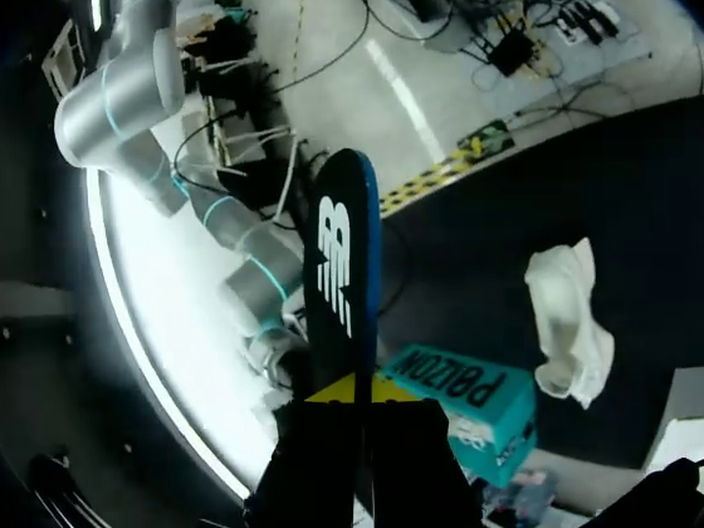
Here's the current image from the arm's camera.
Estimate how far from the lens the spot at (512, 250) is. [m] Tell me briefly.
The spot at (512, 250) sits about 0.38 m away.
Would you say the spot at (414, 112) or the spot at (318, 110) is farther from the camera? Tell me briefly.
the spot at (318, 110)
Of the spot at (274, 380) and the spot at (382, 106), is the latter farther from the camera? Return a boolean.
true
